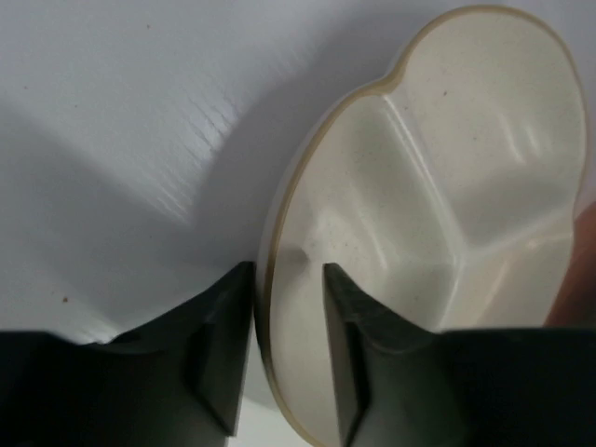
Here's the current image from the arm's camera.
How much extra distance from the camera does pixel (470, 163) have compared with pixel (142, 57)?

Roughly 49 millimeters farther from the camera.

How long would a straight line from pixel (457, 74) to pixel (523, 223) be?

Looks like 91 millimeters.

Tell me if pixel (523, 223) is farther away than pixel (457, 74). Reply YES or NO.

YES

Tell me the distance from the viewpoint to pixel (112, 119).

119 millimeters.

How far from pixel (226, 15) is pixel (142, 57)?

My estimate is 34 millimeters.

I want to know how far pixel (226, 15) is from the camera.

129 millimeters from the camera.

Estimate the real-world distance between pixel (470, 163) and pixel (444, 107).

Around 32 millimeters, point to point.

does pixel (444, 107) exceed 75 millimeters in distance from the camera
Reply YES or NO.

YES

